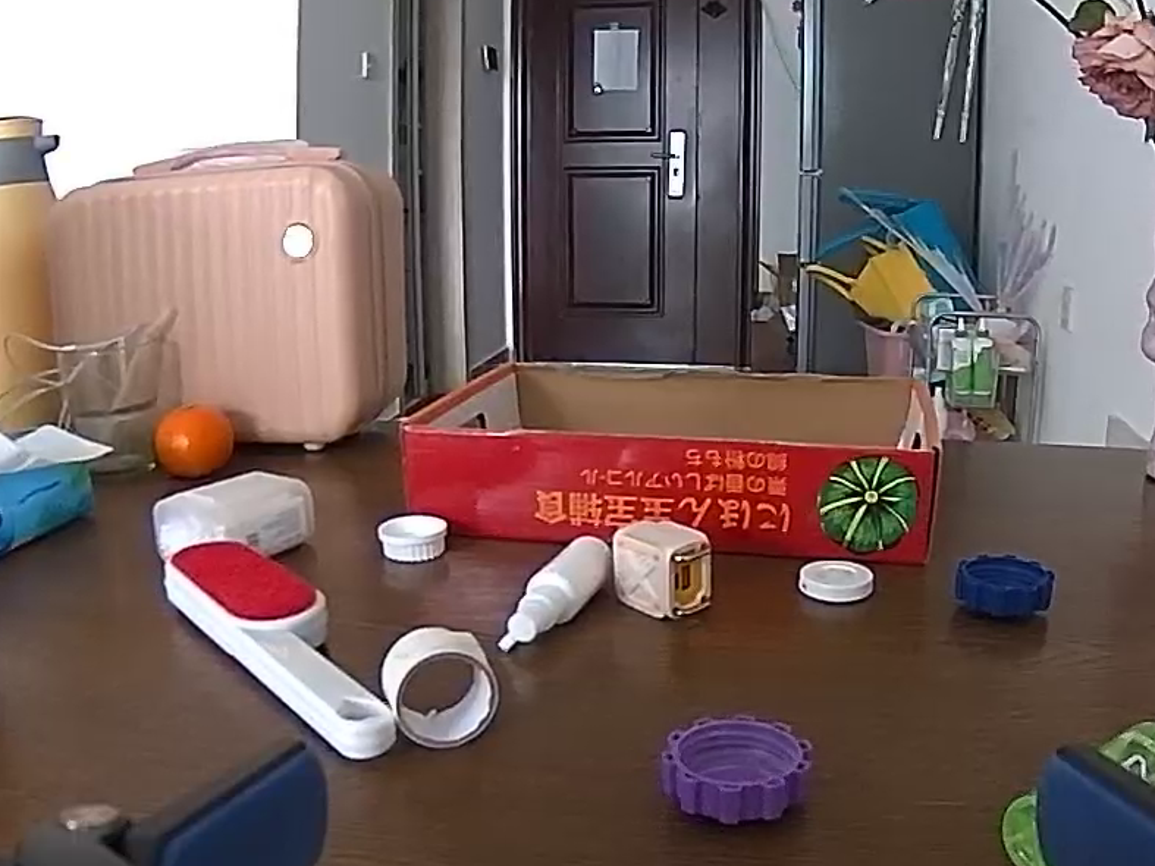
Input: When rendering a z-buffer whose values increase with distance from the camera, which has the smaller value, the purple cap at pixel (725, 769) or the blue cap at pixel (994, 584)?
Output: The purple cap.
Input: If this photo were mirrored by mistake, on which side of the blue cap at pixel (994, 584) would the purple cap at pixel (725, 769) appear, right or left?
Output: Right.
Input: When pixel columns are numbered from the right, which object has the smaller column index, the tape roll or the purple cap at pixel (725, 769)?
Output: The purple cap.
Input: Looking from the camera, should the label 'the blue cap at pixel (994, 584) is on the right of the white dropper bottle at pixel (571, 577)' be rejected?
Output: No.
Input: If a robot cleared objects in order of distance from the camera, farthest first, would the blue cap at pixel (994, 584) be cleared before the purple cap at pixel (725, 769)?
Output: Yes.
